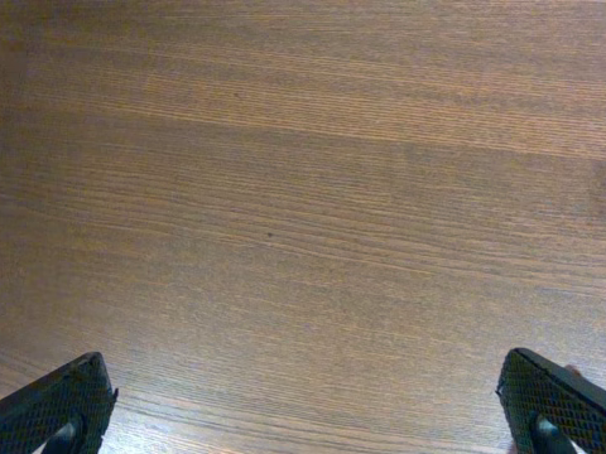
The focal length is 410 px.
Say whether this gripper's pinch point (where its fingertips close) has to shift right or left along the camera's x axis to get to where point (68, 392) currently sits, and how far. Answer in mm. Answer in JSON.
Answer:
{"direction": "left", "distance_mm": 47}

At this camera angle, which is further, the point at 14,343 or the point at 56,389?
the point at 14,343

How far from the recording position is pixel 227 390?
358 mm

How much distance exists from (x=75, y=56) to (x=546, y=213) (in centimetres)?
45.4

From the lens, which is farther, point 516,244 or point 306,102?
point 306,102

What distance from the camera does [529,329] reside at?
1.032 ft

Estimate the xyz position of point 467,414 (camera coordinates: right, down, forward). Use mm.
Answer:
(131, 148, 320)

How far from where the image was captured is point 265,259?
1.174 ft

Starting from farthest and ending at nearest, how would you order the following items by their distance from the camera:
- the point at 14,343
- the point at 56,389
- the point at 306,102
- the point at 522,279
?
the point at 14,343
the point at 306,102
the point at 522,279
the point at 56,389

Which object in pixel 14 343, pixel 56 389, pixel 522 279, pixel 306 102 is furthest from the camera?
pixel 14 343

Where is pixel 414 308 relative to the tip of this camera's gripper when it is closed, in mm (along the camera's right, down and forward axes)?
(90, 32, 237)

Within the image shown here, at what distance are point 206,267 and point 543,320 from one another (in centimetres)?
28.1

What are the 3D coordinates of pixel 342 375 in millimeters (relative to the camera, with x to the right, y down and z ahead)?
(33, 123, 340)

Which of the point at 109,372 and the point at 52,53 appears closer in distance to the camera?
the point at 109,372

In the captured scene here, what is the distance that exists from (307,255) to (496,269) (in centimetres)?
15.3

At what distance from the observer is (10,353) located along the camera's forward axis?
400mm

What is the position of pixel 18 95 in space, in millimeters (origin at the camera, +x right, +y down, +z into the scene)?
(-287, -133, 415)

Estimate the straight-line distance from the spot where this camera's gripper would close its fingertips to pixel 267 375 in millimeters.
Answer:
275

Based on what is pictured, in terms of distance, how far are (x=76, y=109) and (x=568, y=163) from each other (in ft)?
1.454

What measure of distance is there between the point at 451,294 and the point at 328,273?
101 mm

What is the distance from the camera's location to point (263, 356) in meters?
0.353

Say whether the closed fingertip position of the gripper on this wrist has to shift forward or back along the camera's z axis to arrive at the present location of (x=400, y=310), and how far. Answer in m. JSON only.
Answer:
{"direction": "forward", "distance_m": 0.239}

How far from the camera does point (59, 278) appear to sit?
1.294ft

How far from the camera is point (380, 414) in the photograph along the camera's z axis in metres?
0.332

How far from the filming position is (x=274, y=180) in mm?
360

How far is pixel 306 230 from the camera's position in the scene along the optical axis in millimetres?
353

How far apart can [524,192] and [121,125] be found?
0.362 meters
